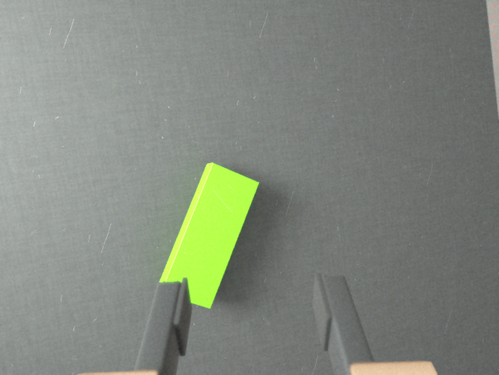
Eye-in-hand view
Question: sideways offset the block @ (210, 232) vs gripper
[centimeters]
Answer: Left 3.2 centimeters

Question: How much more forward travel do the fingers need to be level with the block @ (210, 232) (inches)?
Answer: 7.3 inches

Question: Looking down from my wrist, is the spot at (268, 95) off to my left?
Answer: No

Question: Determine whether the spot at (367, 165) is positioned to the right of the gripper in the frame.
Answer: Yes

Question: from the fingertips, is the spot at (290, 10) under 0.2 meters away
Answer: No

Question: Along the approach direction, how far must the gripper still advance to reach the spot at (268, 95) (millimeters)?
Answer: 292 millimeters

